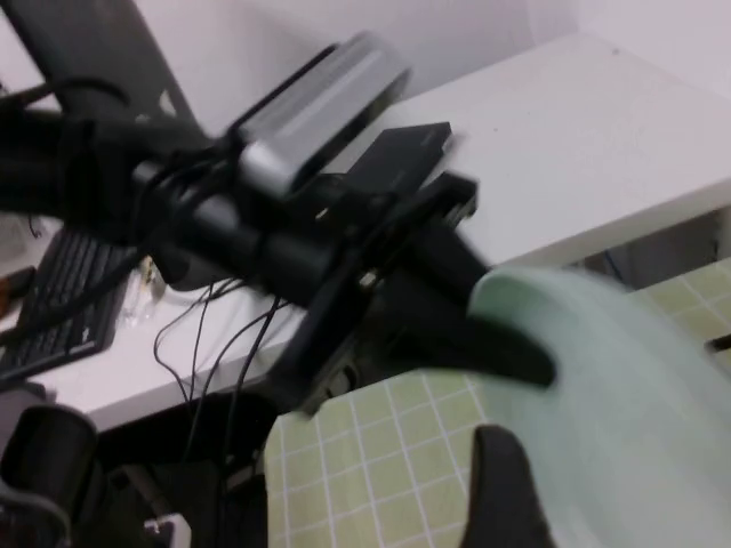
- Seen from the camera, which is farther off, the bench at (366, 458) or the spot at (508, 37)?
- The spot at (508, 37).
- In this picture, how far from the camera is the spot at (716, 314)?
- 61.8 cm.
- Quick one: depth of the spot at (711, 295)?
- 63.8 cm.
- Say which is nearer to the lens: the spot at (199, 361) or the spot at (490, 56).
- The spot at (199, 361).
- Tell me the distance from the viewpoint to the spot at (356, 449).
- 63.4 cm.
